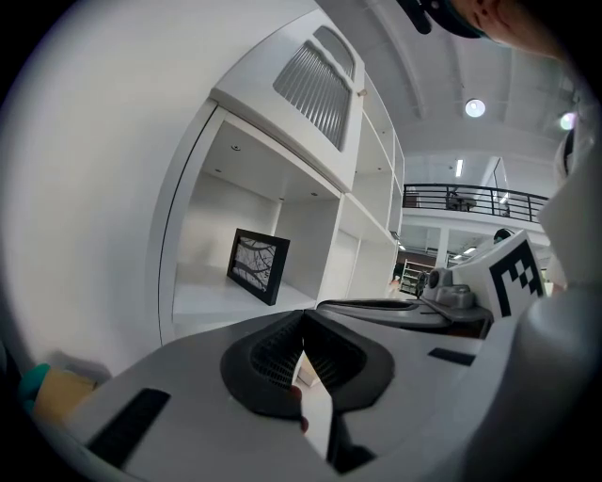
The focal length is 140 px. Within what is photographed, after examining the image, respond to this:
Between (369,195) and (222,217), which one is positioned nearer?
(222,217)

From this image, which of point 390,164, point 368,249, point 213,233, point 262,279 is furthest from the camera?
point 368,249

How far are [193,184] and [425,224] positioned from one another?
444.9cm

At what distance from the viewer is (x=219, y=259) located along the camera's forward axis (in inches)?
13.97

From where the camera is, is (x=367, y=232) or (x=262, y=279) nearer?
(x=262, y=279)

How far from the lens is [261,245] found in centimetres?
24.8

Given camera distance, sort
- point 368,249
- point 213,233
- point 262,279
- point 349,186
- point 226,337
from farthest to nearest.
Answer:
point 368,249
point 213,233
point 349,186
point 262,279
point 226,337

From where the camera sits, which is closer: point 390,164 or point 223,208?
point 223,208

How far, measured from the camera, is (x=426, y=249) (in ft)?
14.27

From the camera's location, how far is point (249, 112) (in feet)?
0.43

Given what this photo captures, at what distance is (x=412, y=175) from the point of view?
115.18 inches

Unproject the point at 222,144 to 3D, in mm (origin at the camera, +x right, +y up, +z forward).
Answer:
(-120, 145, 173)

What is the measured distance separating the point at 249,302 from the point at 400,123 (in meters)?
3.12

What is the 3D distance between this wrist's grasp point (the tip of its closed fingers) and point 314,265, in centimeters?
20.6

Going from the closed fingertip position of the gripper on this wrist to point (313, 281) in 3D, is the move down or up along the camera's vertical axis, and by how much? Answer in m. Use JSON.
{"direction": "down", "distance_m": 0.036}

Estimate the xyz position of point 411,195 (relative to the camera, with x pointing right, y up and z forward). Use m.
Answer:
(3.186, 1.327, 3.451)

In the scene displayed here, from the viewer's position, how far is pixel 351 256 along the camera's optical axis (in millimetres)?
896

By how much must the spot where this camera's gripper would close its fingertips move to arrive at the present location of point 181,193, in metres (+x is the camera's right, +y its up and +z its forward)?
(-0.130, 0.101, 0.003)

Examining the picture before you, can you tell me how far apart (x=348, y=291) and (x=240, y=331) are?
98.6cm

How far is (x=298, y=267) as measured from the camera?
34.9 cm

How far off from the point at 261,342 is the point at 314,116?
30.3 centimetres

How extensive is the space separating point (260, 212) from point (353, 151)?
0.31 m

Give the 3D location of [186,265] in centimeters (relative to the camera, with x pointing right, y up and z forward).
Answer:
(-27.1, -5.9, 27.6)

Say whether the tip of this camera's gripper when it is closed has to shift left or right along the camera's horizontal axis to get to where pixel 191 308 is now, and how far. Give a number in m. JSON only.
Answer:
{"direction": "left", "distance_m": 0.149}

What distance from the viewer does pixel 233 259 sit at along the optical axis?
288 millimetres

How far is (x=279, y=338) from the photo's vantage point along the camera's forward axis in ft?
0.25

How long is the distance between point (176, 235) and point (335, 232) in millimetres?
273
